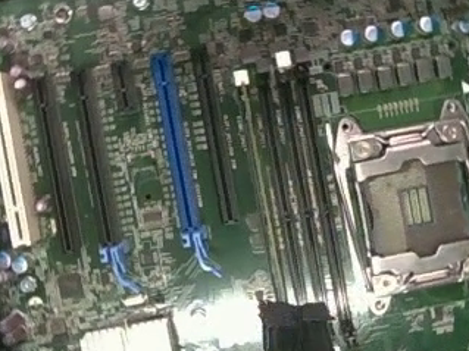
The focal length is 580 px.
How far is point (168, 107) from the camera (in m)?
0.292
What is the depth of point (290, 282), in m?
0.298
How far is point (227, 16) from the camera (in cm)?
30.1
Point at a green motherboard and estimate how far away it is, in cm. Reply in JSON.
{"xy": [278, 59], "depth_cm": 28.2}
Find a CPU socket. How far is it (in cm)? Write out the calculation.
Pixel: (422, 218)
Opposite edges: (404, 128), (436, 283)
Span in the image = √((436 − 404)² + (283 − 128)²) = 158 px
True span ≈ 8.2 cm
Depth = focal length × true span ÷ span in the image = 580 × 8.2 ÷ 158 = 30.1 cm
